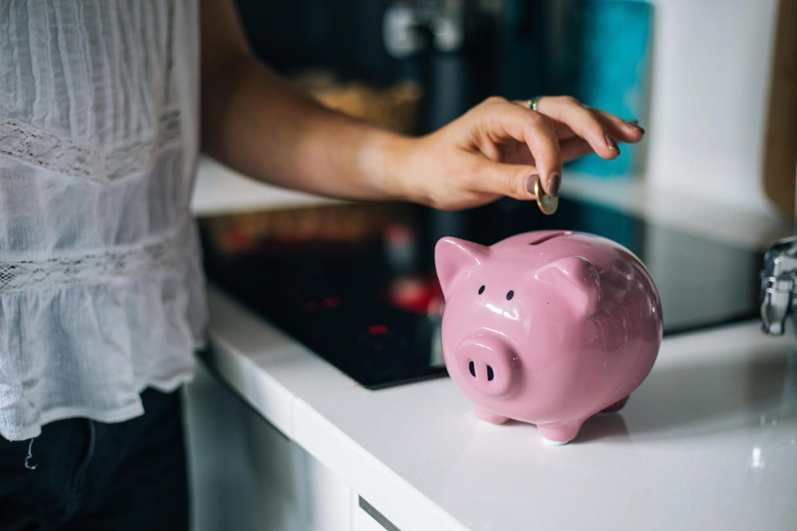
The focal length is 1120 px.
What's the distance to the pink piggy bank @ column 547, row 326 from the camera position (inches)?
27.6 in.
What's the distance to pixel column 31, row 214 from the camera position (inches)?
31.2 in.
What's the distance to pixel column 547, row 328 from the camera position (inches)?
27.6 in.
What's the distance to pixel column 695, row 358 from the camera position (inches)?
34.8 in.
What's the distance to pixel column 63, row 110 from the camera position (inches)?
31.3 in.
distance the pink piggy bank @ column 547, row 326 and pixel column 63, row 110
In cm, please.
37.7 cm.
